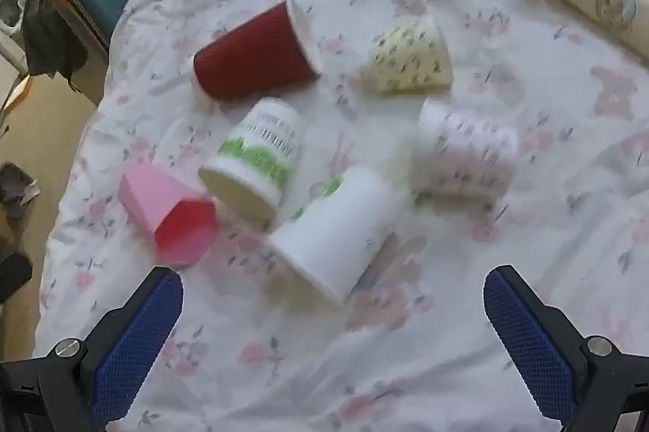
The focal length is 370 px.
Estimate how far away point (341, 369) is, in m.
0.22
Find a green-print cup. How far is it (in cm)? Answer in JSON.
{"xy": [249, 173], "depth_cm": 26.3}
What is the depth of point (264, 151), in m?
0.28
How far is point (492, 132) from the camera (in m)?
0.24
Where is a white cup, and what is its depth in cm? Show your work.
Location: (332, 238)
Edge pixels: (309, 203), (377, 252)
Size in pixels = sqrt((377 - 309)^2 + (252 - 203)^2) = 84 px
Actual size ≈ 5.5 cm
Distance from the camera = focal length * actual size / size in pixels = 370 * 5.5 / 84 = 24.2 cm
